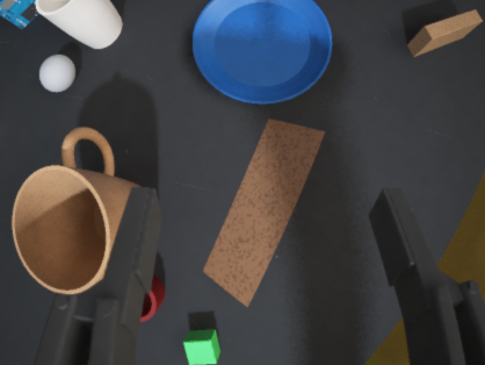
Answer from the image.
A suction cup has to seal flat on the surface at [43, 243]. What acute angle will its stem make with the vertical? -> About 88°.
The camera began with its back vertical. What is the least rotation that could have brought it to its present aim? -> About 85°.
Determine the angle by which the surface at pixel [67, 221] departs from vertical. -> About 5°.
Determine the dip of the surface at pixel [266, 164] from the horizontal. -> About 38°.
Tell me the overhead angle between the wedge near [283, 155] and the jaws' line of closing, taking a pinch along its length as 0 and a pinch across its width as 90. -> About 67°.
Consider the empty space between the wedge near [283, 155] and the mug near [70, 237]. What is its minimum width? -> About 5.7 cm.
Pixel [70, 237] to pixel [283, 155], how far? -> About 21.1 cm.
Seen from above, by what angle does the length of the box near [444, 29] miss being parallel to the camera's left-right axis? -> About 23°.
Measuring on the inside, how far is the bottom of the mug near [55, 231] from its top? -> About 11.1 cm.
